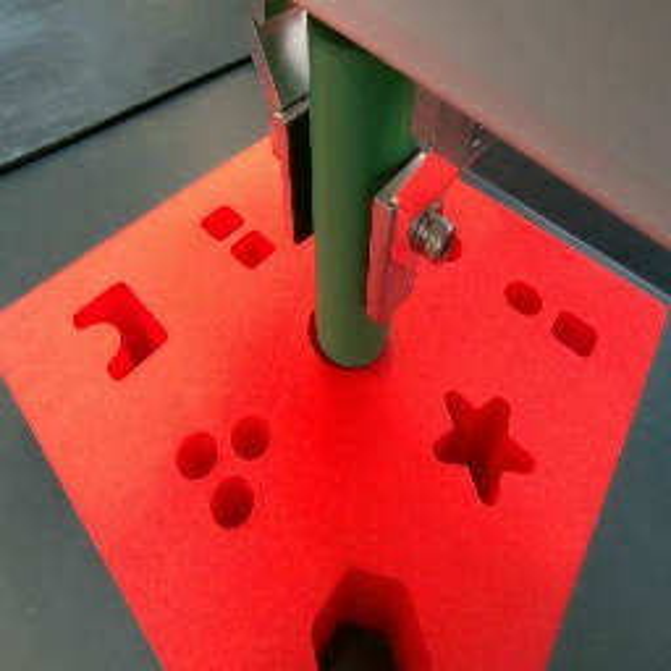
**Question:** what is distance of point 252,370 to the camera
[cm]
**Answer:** About 17.0 centimeters.

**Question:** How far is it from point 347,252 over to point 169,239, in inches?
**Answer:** They're about 4.7 inches apart.

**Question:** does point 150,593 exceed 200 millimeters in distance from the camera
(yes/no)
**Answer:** no

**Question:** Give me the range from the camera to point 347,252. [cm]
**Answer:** It's 13.5 centimeters away.

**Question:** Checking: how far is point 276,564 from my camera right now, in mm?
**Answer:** It's about 131 millimeters away.

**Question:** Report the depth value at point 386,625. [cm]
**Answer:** About 15.5 centimeters from the camera.

